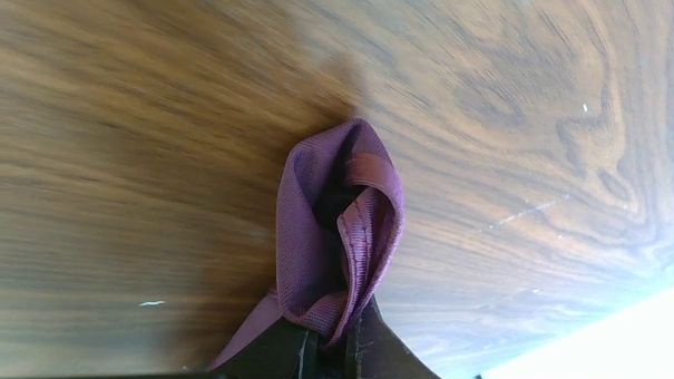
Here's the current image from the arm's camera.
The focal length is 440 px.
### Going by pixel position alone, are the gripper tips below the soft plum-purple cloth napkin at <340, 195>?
yes

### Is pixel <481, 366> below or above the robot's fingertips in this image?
below

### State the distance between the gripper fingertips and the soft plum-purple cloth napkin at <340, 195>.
4.4 cm

